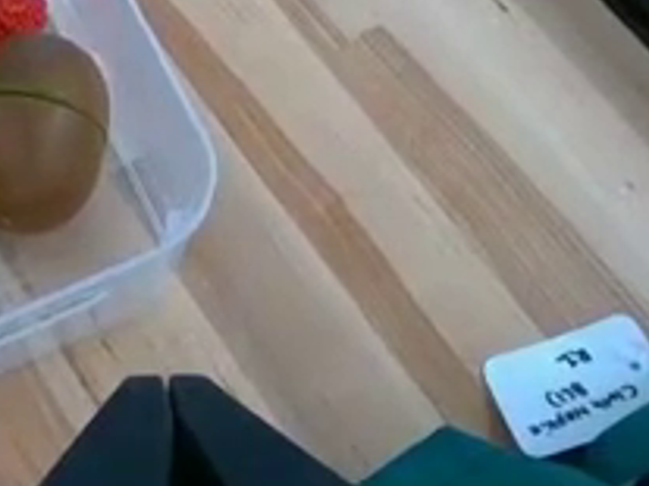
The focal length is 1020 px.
Query: How distant is the surface at <522, 39> from the surface at <174, 468>? (in mm) Roughly is fine. Digits only.
Result: 364
Query: Who's farther from the camera here, the surface at <299, 380> or the surface at <522, 39>?
Result: surface at <522, 39>
Query: How far off is the surface at <174, 468> from whoever took this picture? (in mm) Roughly is fine. Digits only.
Result: 83
Query: depth from camera for the surface at <337, 167>
(in mm) Roughly is fine. Digits only.
Result: 385
Query: Is the surface at <474, 337> more distant from the camera than 800 millimeters?
Result: no
Query: Distance of the surface at <474, 337> relative to the surface at <299, 380>? (in mm) Roughly is fine. Digits only.
Result: 63
